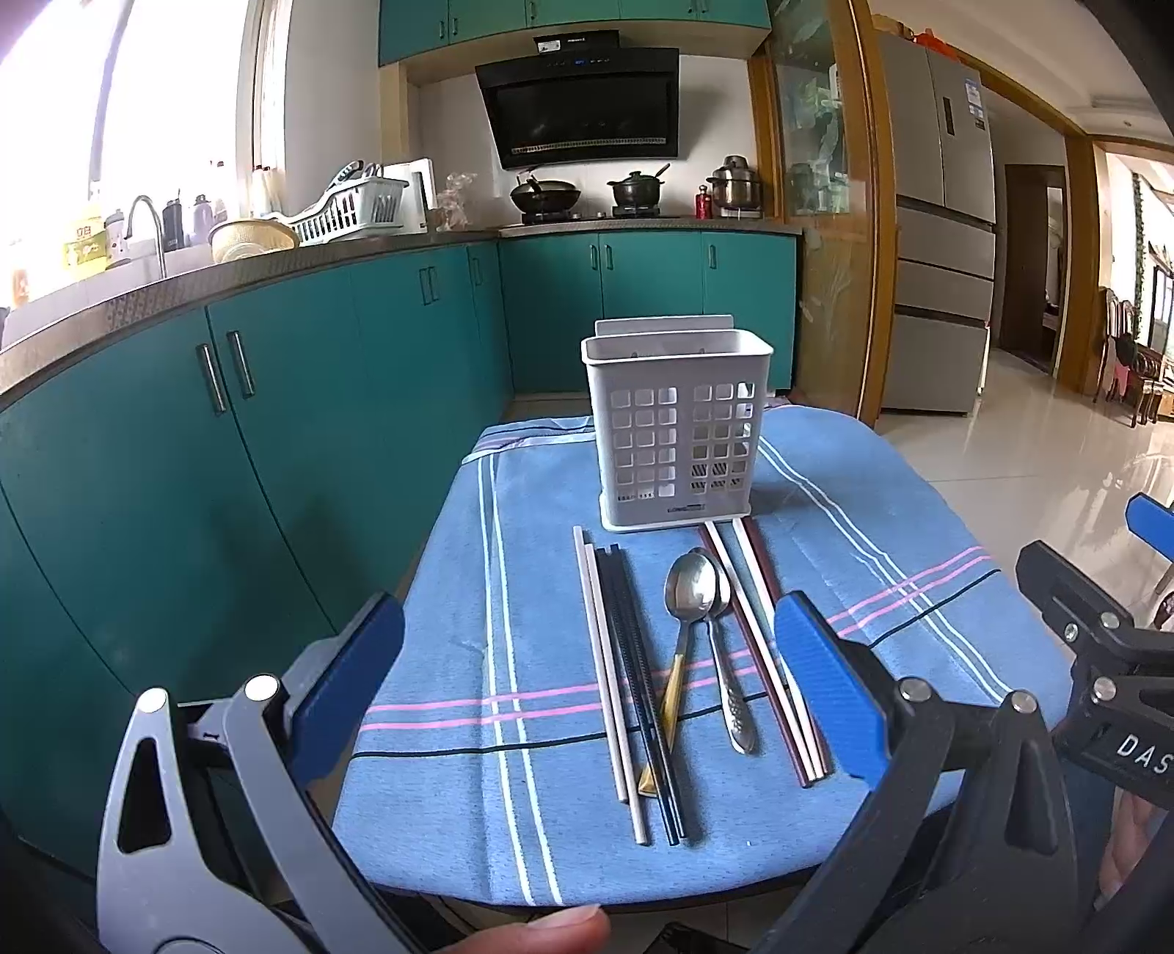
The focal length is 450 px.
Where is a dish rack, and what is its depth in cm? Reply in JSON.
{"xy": [679, 398], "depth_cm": 33.1}
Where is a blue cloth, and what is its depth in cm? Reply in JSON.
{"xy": [478, 789], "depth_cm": 19.4}
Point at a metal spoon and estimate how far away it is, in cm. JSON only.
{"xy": [690, 588], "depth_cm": 30.8}
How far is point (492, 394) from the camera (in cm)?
170.8
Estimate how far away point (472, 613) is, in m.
0.316
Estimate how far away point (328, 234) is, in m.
0.896
